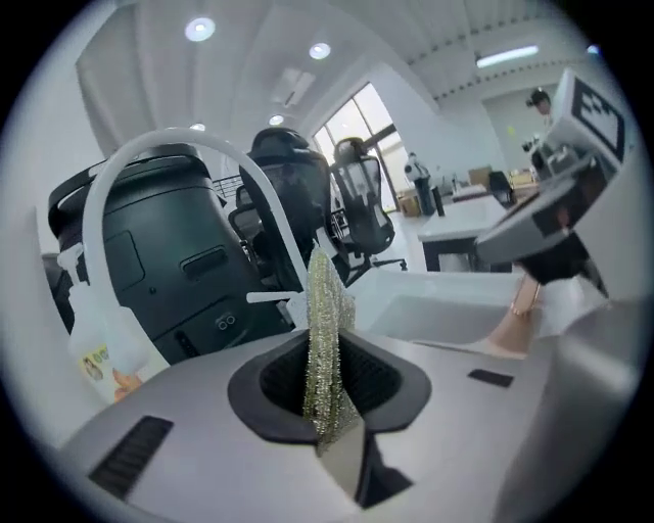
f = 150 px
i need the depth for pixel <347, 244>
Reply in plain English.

Looks like 1.142 m.

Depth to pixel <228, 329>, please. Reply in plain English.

That's 0.343 m.

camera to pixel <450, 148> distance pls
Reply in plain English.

Its depth is about 2.509 m.

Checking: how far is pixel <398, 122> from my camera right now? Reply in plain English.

2.996 m, roughly.

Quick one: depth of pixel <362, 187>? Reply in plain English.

Estimated at 1.025 m.

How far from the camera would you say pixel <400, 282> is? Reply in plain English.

0.351 m from the camera.

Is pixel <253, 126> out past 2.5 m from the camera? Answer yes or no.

yes

